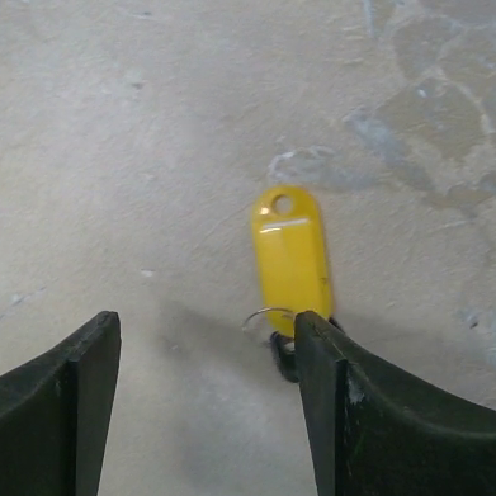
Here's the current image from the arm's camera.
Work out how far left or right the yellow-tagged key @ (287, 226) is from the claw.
Right: 26 millimetres

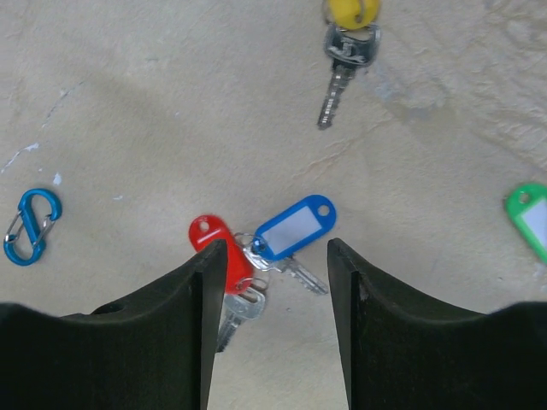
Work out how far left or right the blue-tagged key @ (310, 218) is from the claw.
Right: 18 millimetres

